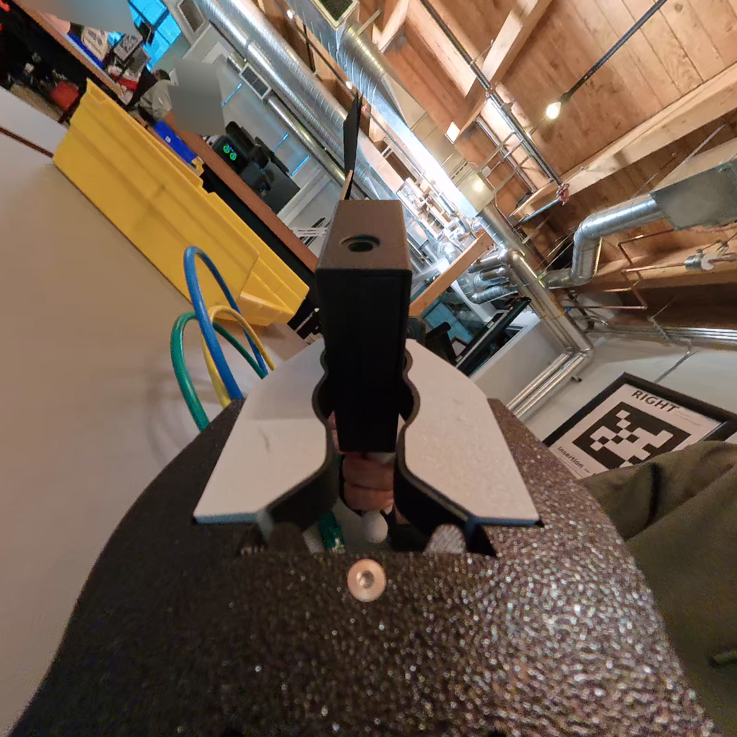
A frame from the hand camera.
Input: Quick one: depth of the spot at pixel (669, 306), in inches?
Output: It's 121.0 inches away.
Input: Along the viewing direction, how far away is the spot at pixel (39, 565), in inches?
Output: The camera is 4.0 inches from the spot at pixel (39, 565).
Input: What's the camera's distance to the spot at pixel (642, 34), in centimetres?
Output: The depth is 202.1 centimetres.
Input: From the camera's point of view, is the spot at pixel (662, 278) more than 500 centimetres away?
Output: No
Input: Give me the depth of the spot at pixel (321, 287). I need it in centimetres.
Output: 8.5 centimetres or so.
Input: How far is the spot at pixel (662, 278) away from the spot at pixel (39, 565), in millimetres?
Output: Roughly 3851 millimetres.
